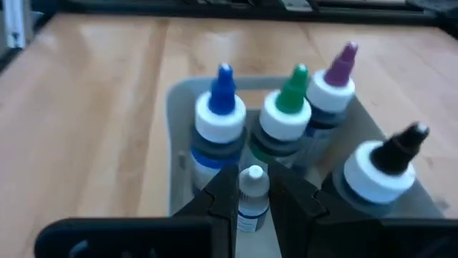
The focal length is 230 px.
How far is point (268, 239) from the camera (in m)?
0.175
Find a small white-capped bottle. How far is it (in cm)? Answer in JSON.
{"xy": [253, 179], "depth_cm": 9.5}
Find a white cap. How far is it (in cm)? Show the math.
Pixel: (220, 128)
Edge pixels: (195, 114), (244, 122)
Span in the image = √((244 - 195)² + (122 - 114)²) = 50 px
Physical span ≈ 2.6 cm
Distance = focal length × physical span / span in the image = 230 × 2.6 / 50 = 12.0 cm
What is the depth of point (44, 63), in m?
0.293
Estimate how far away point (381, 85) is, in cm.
32.1
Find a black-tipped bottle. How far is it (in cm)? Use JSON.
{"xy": [374, 178], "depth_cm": 10.3}
